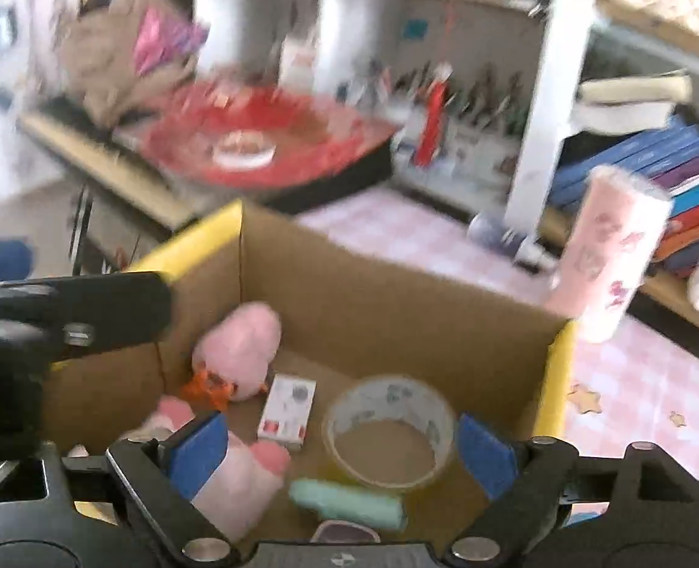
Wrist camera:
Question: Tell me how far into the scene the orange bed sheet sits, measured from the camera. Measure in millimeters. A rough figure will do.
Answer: I can't find the orange bed sheet in this picture.

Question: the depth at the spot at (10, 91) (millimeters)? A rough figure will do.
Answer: 1687 millimetres or so.

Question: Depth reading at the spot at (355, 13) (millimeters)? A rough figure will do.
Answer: Its depth is about 717 millimetres.

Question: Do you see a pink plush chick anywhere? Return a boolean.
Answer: true

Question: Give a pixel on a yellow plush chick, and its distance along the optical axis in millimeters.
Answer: This image doesn't seem to have a yellow plush chick in it.

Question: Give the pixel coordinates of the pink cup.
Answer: (611, 257)

